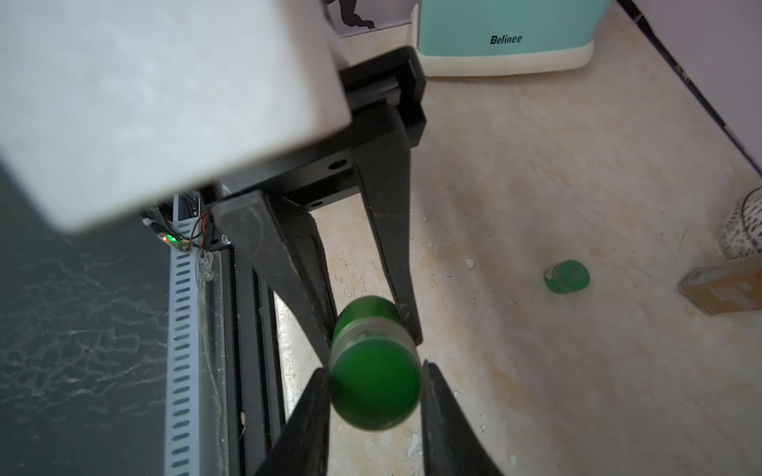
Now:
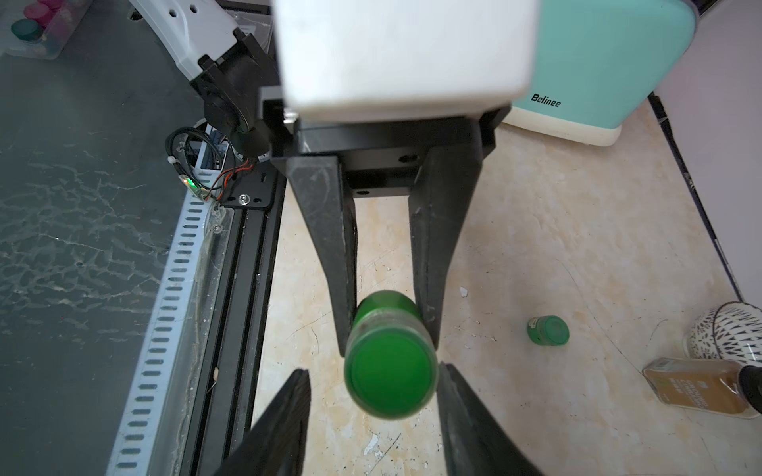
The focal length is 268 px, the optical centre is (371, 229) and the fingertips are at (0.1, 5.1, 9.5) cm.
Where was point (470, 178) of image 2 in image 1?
[401, 167]
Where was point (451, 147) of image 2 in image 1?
[373, 142]
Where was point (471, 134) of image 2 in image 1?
[391, 121]
